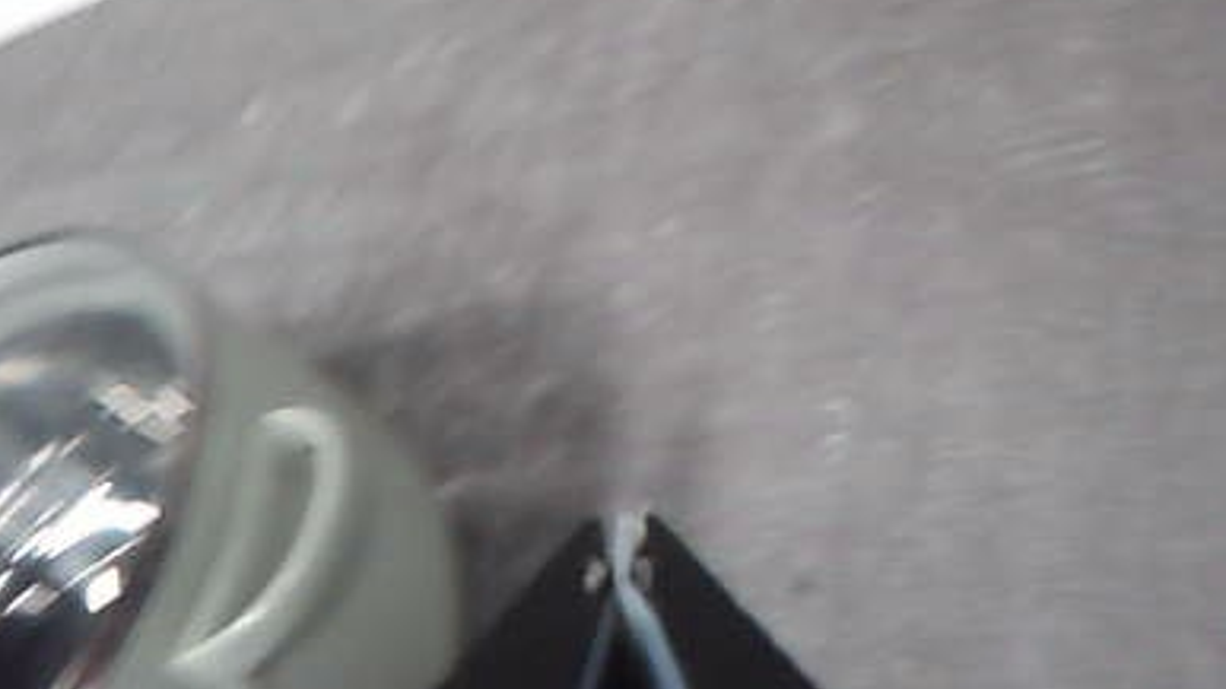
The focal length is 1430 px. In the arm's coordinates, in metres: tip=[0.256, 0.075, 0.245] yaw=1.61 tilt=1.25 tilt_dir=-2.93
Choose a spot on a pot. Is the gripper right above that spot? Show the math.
Pot: at (58, 573)
Going straight down, the gripper lands: below the image
Gap right in the image ≈ -0.305 m
Gap up in the image ≈ 0.213 m
Image right, in the arm's axes = (cos(yaw), sin(yaw)) = (cos(1.61), sin(1.61)) = (-0.039, 0.999)
Image up, in the arm's axes = (-sin(yaw), cos(yaw)) = (-0.999, -0.039)
Move = gap right × image right + gap up × image up = -0.305 × (-0.039, 0.999) + 0.213 × (-0.999, -0.039) = (-0.201, -0.313) m
New position = tip + move = (0.256, 0.075) + (-0.201, -0.313) = (0.055, -0.238) m
Length of the move = √((-0.201)² + (-0.313)²) = 0.372 m
Lined up (within 0.02 m)? 0.372 ≥ 0.02, so no
